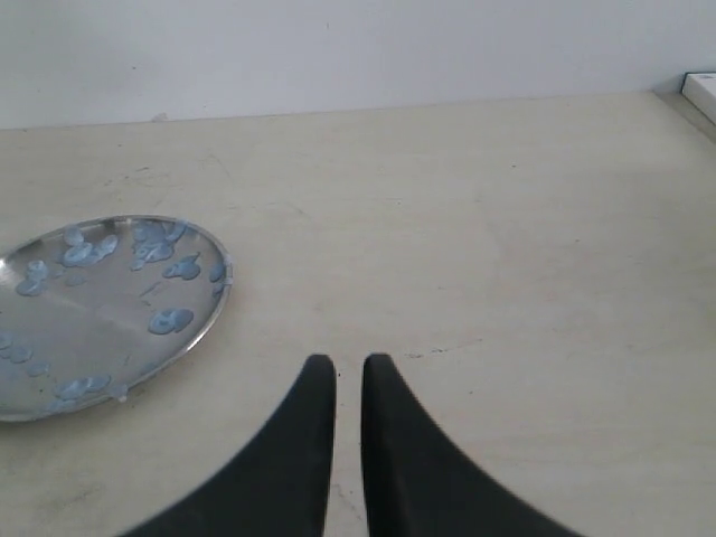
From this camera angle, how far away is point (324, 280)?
0.411m

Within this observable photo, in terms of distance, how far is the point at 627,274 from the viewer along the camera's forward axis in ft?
1.301

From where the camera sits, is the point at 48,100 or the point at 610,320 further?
the point at 48,100

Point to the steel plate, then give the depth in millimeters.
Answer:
[102,314], 395 millimeters

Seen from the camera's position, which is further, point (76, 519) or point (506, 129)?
point (506, 129)

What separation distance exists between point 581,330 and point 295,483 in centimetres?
32.6

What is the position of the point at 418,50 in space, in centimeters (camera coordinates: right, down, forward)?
(6.9, -21.5, 61.4)

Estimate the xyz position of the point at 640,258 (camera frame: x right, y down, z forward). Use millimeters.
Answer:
(209, 10, 410)

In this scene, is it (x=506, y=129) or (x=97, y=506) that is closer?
(x=97, y=506)

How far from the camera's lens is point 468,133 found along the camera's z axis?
0.594 meters

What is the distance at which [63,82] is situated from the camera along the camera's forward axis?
624 mm

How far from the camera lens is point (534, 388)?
0.321 metres

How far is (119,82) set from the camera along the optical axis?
2.052 ft

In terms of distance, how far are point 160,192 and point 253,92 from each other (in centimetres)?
18.1

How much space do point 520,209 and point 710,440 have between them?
22.9cm

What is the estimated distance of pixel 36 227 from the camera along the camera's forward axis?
492 mm

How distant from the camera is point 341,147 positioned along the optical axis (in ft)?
1.923

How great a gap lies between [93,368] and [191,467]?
0.108 metres
